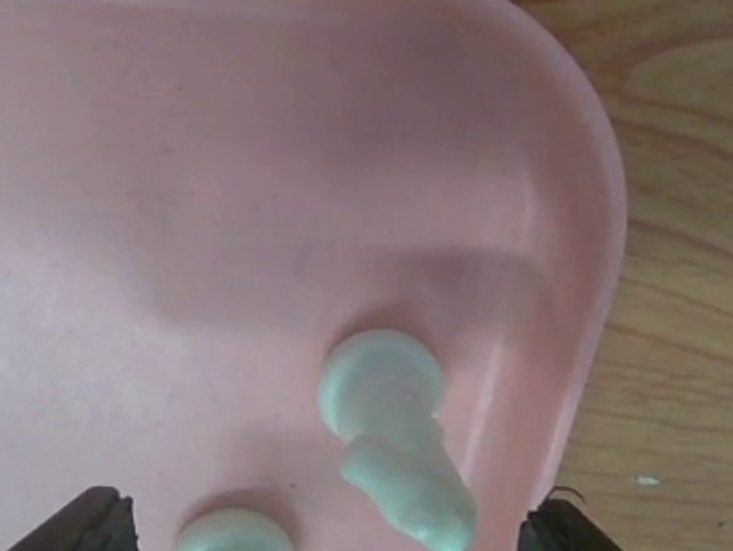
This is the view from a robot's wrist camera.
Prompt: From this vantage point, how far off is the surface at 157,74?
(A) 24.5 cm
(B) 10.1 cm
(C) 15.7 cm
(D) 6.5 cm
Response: (B) 10.1 cm

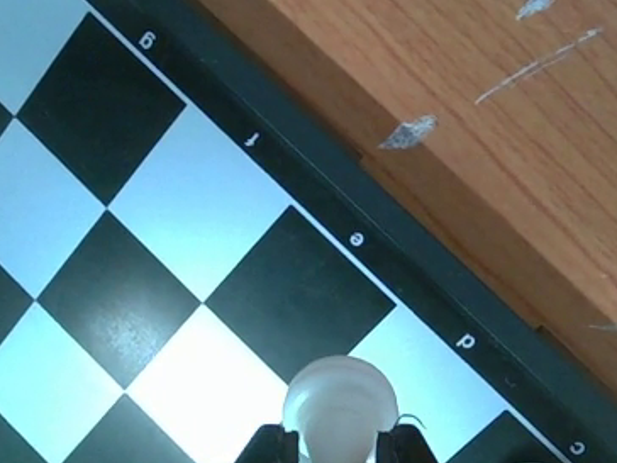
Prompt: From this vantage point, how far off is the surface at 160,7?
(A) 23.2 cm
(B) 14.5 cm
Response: (B) 14.5 cm

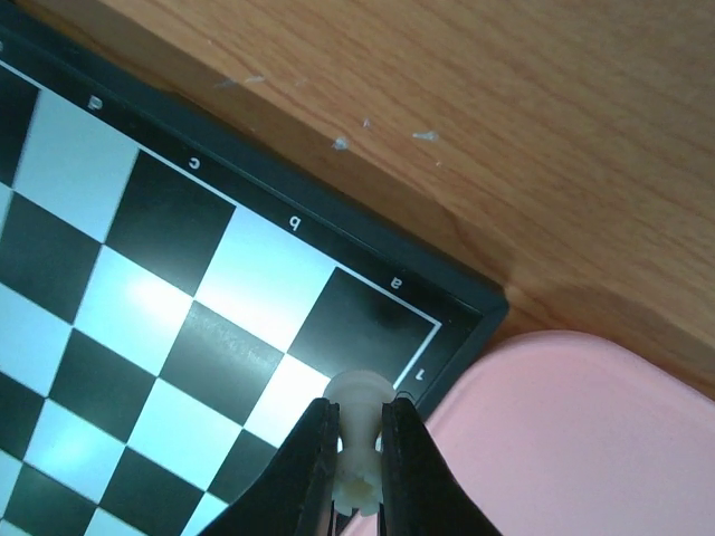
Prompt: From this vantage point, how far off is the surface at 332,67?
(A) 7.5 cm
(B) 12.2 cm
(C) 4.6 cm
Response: (B) 12.2 cm

